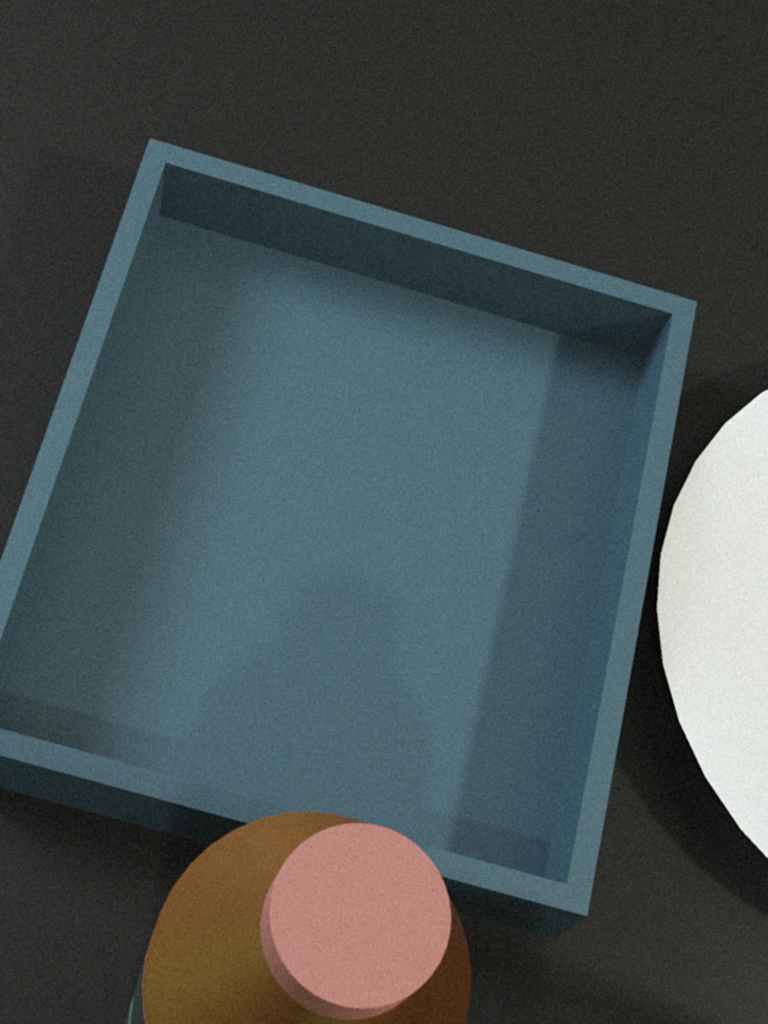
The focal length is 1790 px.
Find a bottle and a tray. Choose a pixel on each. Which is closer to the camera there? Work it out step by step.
Bottle: pixel (308, 933), depth ≈ 29.0 cm
Tray: pixel (342, 534), depth ≈ 52.2 cm
Comparison: 29.0 < 52.2
Closer: bottle
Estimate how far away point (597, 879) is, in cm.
49.7
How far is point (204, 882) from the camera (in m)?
0.337
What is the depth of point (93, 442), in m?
0.520
